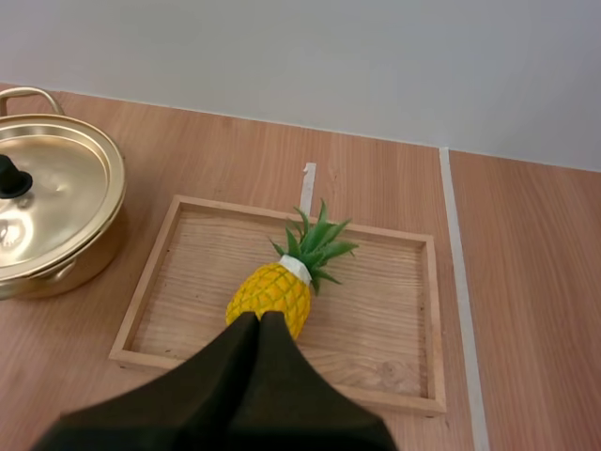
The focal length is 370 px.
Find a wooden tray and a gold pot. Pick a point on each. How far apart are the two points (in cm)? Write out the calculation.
Wooden tray: pixel (370, 337), depth ≈ 31.6 cm
Gold pot: pixel (63, 227), depth ≈ 27.8 cm
Offset in the image plane ≈ 26.2 cm
Depth offset = 31.6 - 27.8 = 3.8 cm
Straight-line distance = √(offset in the image plane² + depth offset²) = √(26.2² + 3.8²) = 26.5 cm
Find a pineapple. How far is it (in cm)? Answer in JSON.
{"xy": [278, 286], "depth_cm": 27.4}
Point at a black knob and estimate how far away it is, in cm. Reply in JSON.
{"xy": [15, 182], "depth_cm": 27.8}
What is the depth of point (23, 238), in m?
0.269
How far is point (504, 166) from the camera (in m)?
0.452
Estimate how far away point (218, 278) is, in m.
0.333
